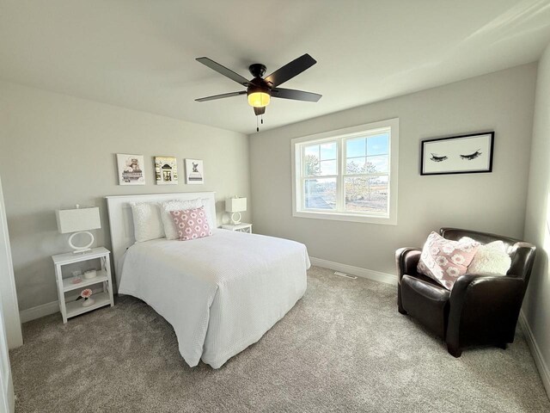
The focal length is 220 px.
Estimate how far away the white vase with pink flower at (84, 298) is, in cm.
245.9
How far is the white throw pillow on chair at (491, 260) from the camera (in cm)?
177.6
